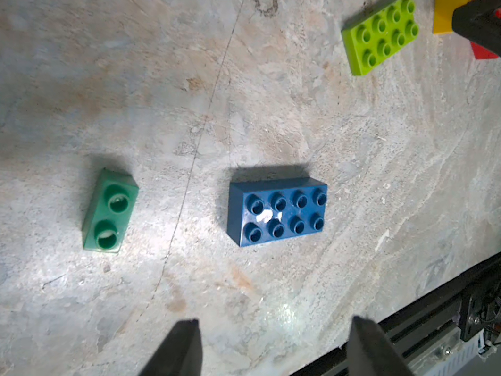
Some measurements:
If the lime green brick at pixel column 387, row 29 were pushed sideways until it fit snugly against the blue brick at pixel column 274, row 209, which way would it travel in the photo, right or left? left
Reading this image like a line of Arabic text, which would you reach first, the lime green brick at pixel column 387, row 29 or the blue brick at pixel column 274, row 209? the lime green brick
